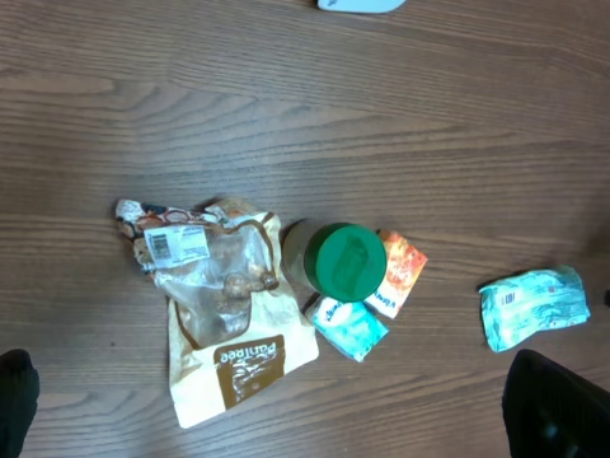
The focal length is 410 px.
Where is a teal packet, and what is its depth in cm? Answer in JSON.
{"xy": [531, 305], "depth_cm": 47.1}
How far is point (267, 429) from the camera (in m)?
0.430
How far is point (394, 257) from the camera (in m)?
0.414
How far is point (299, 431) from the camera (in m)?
0.439
